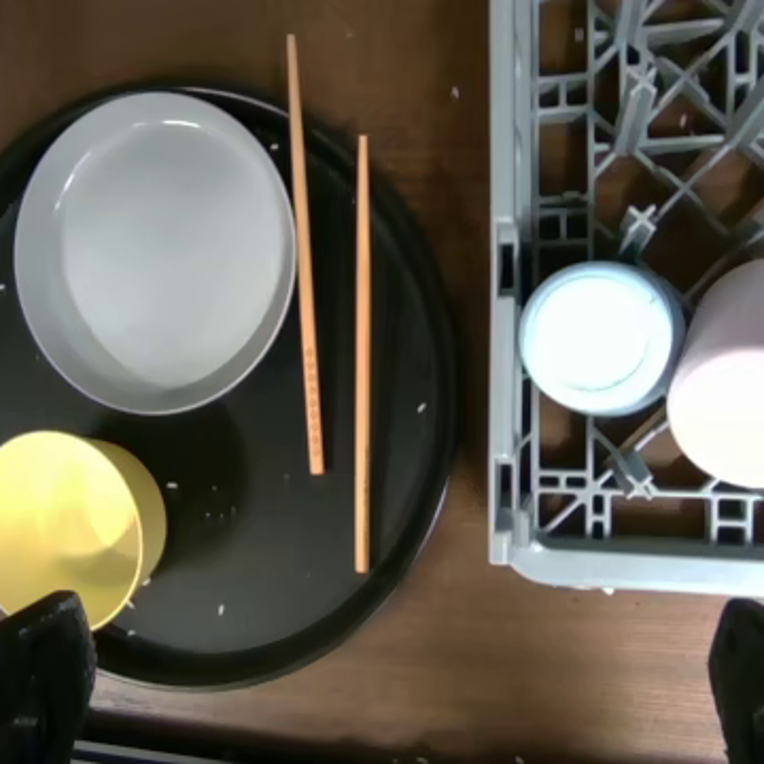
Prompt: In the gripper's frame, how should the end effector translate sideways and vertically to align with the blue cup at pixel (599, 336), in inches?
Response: Move 3.1 inches to the right and 0.9 inches down.

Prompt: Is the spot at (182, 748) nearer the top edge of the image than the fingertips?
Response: No.

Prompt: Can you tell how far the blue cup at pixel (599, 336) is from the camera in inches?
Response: About 10.4 inches.

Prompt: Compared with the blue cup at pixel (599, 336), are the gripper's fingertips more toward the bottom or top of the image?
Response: The gripper's fingertips are closer to the bottom edge than the blue cup at pixel (599, 336).

